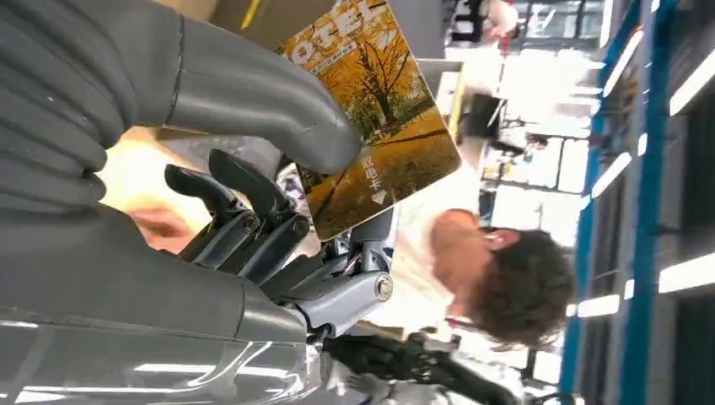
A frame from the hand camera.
[request] Taking point (x=268, y=163) as the reference, how far behind it is point (x=472, y=156) in depth? Tell me briefly.
[reply] Close to 2.395m.
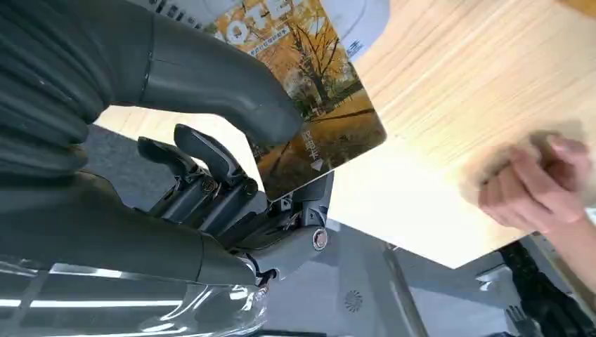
[request] Taking point (x=574, y=152) as the reference, how far behind it is point (x=568, y=321) in depth? Tell me briefly.
[reply] Close to 1.138m.
